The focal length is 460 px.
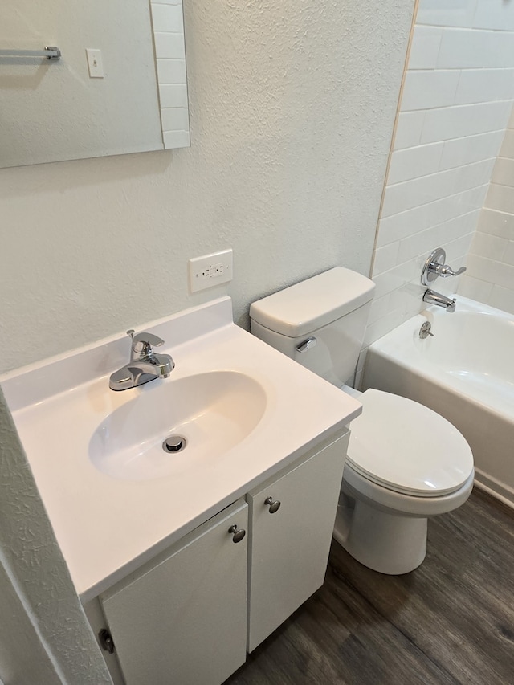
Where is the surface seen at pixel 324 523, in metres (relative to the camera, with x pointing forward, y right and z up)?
(1.16, 0.17, -0.46)

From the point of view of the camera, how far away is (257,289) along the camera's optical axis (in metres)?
1.32

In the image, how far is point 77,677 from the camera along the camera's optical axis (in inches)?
21.7

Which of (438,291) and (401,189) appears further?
(438,291)

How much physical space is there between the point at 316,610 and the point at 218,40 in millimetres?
1536

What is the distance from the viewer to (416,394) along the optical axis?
1814 millimetres

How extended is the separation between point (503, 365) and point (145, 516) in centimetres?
192

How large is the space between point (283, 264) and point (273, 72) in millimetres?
494

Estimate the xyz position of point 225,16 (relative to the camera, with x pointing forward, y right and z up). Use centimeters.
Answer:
(91, -6, 65)

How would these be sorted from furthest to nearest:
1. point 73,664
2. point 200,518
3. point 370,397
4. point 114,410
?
point 370,397 → point 114,410 → point 200,518 → point 73,664

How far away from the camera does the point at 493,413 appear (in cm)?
164

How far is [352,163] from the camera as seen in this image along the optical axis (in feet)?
4.43

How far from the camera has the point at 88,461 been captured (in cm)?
86

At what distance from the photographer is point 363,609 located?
141cm

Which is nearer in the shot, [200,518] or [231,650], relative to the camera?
[200,518]

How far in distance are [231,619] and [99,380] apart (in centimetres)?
62

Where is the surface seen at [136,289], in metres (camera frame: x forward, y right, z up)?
(1.06, -0.28, 0.12)

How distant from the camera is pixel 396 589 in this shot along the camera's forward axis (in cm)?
146

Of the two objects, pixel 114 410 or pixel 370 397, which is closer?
pixel 114 410

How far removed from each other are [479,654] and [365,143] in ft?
4.97

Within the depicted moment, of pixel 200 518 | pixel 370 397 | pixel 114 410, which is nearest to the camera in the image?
pixel 200 518

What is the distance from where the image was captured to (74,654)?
53 centimetres

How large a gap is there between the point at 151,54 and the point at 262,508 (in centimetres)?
90
